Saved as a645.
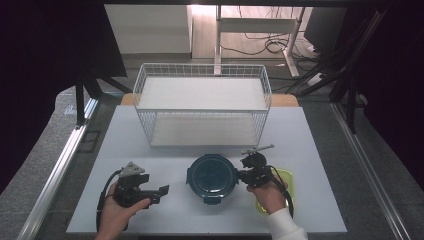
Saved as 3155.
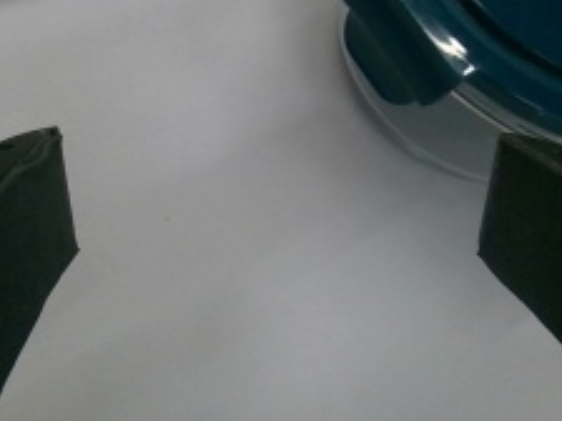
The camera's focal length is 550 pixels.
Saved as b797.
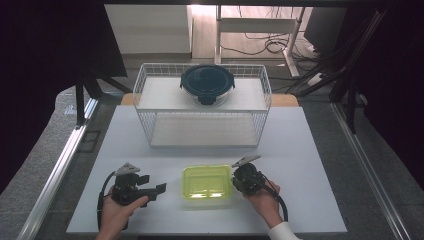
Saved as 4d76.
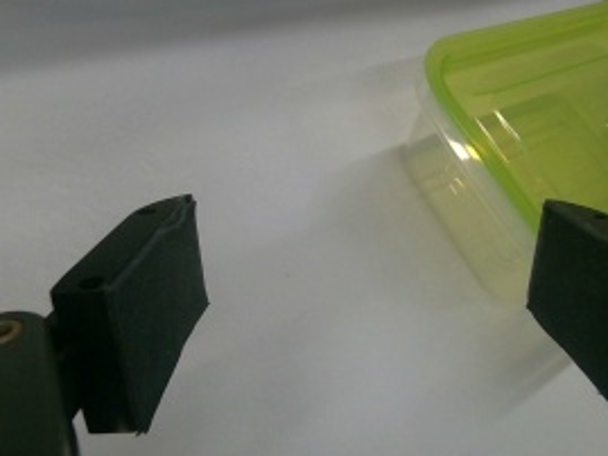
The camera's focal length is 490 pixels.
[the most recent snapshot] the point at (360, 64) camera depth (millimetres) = 231
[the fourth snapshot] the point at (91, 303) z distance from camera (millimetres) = 71
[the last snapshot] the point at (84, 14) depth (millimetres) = 200
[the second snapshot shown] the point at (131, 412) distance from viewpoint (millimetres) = 158
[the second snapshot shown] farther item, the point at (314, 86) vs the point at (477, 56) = point at (314, 86)
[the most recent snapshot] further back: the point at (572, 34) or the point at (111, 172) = point at (572, 34)
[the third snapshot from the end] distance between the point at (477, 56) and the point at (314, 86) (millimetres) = 77
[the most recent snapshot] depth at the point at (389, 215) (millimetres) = 195
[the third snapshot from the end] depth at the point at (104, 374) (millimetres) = 159
